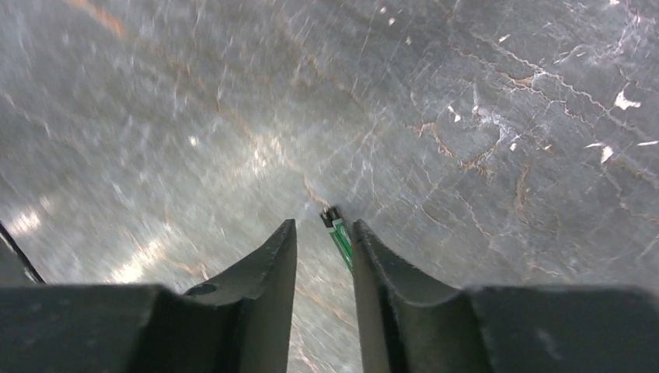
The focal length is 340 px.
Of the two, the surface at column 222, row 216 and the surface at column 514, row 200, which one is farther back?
The surface at column 222, row 216, it's more distant.

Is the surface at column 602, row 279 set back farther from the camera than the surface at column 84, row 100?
no

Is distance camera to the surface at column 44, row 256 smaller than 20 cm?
no

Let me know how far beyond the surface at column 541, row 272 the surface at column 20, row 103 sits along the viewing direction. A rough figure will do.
Something like 5 cm.

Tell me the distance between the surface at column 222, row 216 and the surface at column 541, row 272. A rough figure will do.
Looks like 18 cm.

